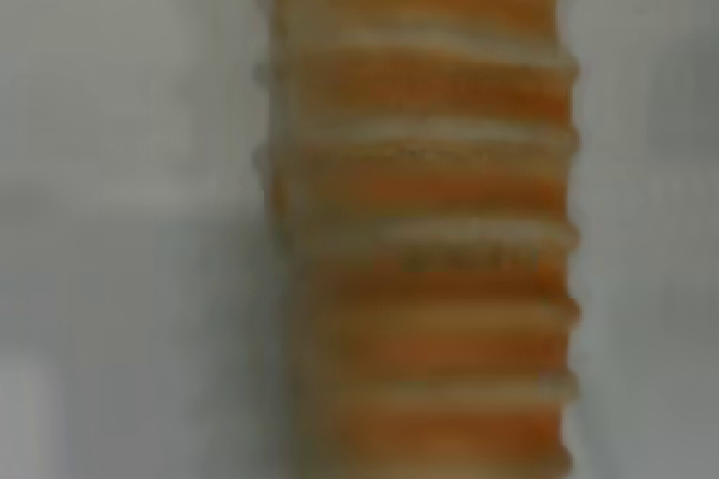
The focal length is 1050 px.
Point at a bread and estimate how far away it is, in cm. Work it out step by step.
Location: (425, 271)
Endpoints: (285, 265), (568, 263)
Size in the image = sqrt((568 - 285)**2 + (265 - 263)**2) = 283 px
Real size ~ 6.1 cm
Distance from the camera = focal length * real size / size in the image = 1050 * 6.1 / 283 = 22.6 cm
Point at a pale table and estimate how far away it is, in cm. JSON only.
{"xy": [71, 373], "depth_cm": 22.7}
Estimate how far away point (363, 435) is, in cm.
20.8
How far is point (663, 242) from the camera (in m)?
0.264
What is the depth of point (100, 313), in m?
0.228
